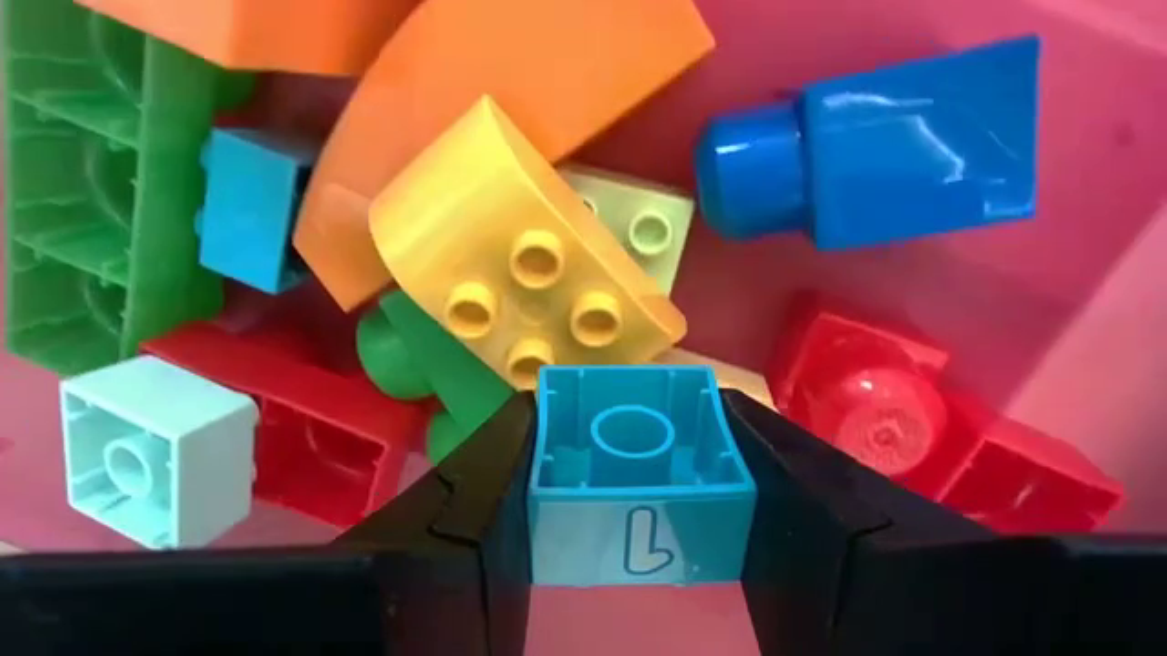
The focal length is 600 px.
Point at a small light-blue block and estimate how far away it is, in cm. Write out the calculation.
Pixel: (639, 469)
Opposite edges: (641, 367), (641, 584)
Size in pixels = 584 - 367 = 217 px
True size ≈ 3.4 cm
Distance = focal length × true size / size in pixels = 600 × 3.4 / 217 = 9.4 cm
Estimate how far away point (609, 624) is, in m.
0.197
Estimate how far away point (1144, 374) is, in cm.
14.4
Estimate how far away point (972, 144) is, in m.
0.104
